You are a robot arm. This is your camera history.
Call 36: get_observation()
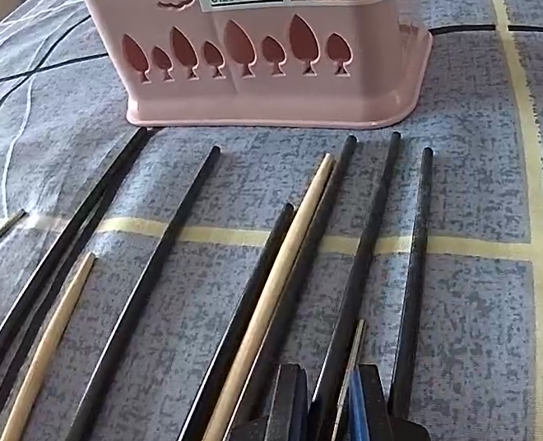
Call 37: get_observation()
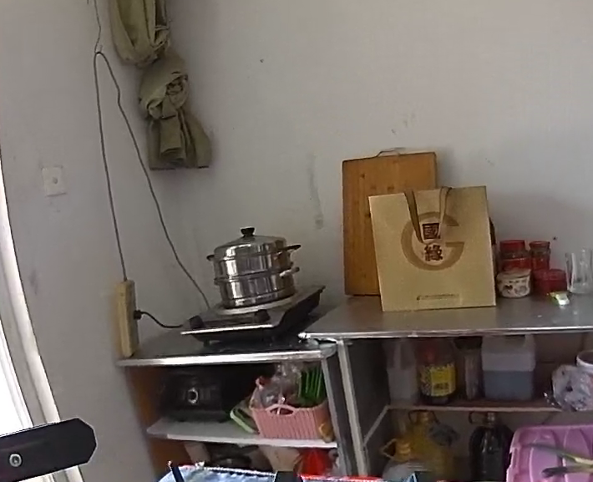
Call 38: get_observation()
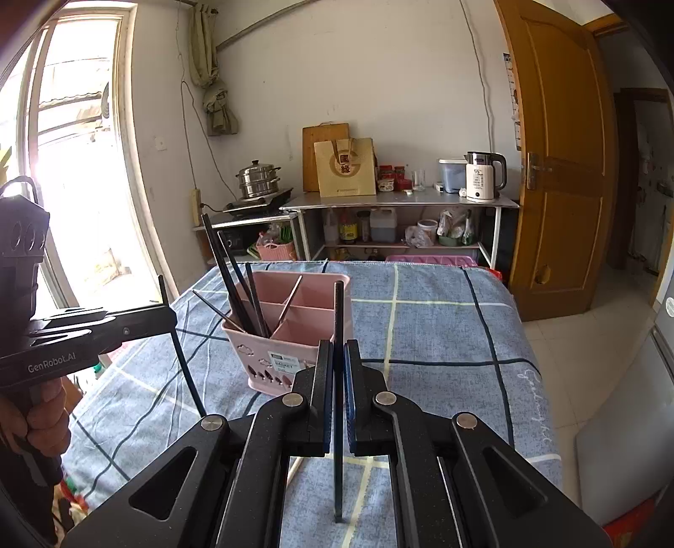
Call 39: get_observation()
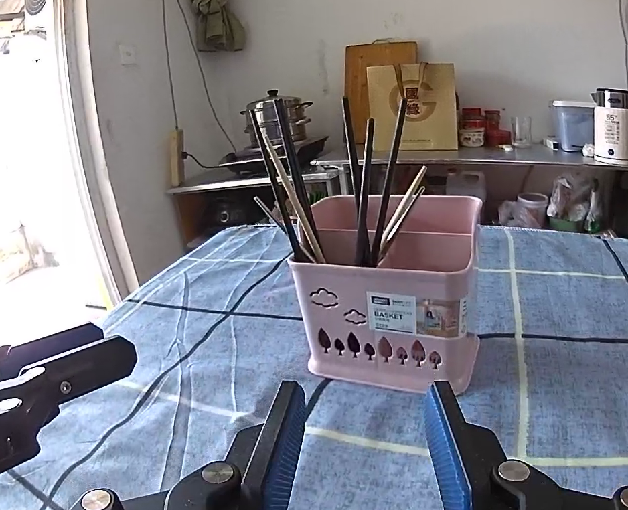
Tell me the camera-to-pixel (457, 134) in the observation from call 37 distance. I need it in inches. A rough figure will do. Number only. 59
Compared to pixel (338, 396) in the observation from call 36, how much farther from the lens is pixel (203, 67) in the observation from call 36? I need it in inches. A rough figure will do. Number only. 4
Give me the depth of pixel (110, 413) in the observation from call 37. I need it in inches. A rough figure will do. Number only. 57
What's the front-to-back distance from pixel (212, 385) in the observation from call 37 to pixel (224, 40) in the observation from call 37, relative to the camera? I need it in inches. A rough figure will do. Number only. 10
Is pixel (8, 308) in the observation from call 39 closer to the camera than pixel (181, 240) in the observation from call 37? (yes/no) No
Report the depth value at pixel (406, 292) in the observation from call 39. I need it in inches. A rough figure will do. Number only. 11
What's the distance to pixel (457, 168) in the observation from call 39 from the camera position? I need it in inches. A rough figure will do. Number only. 60
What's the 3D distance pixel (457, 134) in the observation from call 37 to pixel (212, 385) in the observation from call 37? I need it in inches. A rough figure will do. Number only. 43
